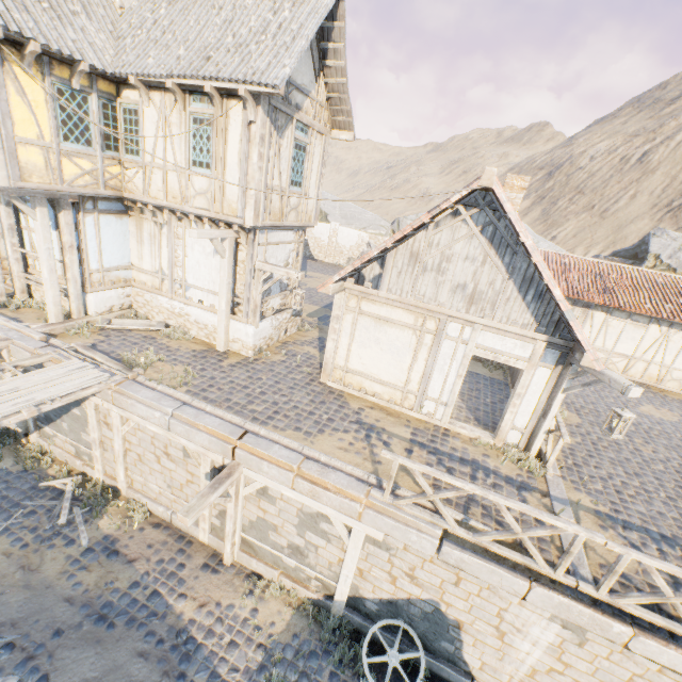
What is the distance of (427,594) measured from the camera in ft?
21.1

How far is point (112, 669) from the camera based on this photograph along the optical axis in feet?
20.0

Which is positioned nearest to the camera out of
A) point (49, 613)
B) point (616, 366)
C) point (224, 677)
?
point (224, 677)

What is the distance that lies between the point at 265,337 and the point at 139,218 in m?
5.62

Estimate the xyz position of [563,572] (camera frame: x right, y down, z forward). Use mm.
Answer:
(3520, 3672, 5402)

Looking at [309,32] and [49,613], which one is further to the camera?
[309,32]

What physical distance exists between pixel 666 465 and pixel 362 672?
30.9 feet

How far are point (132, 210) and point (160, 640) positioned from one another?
1152 centimetres

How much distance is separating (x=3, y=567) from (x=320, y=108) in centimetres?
1418

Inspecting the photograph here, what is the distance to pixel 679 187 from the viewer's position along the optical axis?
4184 cm

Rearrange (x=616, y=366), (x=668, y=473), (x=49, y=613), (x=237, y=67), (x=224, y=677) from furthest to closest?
(x=616, y=366) → (x=668, y=473) → (x=237, y=67) → (x=49, y=613) → (x=224, y=677)

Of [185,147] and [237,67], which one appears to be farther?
[185,147]

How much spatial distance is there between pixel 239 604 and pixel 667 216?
54.5 m

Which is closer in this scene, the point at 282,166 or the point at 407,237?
the point at 407,237

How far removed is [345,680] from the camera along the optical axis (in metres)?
6.53

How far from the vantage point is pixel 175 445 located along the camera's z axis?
313 inches

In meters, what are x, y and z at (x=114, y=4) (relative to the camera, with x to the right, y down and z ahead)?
(-6.43, -9.54, 9.68)

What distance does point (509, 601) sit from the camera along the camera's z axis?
580cm

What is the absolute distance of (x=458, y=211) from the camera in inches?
293

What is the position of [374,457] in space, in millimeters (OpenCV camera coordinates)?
(743, 2584, 7551)

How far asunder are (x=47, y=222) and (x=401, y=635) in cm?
1322

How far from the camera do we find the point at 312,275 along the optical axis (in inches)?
918

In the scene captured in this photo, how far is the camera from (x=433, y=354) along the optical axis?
8656 millimetres
